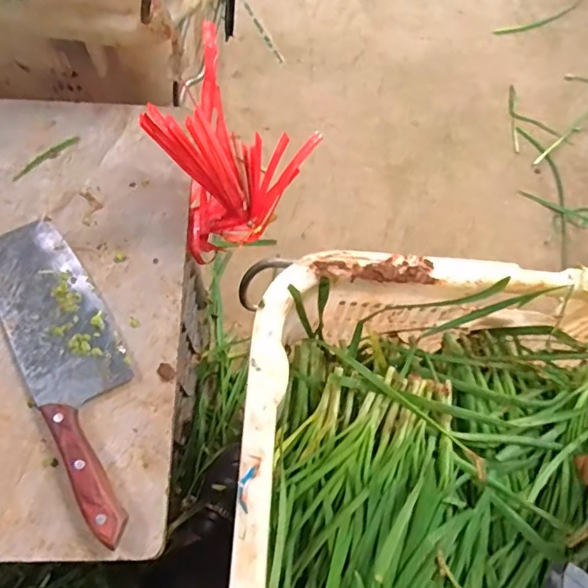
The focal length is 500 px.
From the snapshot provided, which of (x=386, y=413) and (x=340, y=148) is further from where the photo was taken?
(x=340, y=148)

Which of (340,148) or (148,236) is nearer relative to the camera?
(148,236)

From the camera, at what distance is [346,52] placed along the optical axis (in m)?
0.958

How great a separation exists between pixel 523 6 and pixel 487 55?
0.164 m

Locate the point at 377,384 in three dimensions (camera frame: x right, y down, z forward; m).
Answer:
(0.075, 0.082, 0.451)

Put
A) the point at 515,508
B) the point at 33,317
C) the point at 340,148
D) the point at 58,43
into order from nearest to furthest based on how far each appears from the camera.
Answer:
the point at 33,317 → the point at 515,508 → the point at 58,43 → the point at 340,148

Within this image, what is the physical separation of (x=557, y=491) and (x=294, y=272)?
1.086 feet

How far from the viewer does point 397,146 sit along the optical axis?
89.6 centimetres

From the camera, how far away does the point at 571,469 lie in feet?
1.565

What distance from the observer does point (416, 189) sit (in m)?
0.869

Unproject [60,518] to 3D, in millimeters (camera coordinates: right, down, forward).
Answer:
(-178, 172, 379)

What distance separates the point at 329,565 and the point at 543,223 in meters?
0.683

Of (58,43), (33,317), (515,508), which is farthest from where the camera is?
(58,43)

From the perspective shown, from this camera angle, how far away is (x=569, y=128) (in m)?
0.928

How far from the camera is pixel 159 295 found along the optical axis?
449 mm

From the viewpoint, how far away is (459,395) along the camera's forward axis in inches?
19.01

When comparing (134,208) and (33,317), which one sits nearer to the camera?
(33,317)

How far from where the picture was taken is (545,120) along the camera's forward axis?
931mm

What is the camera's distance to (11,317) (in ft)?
1.390

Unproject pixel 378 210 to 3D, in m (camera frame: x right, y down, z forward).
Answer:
(0.142, -0.140, 0.846)

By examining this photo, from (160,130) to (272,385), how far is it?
21.0 cm

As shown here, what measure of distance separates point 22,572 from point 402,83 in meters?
0.936

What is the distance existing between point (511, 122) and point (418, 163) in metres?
0.201
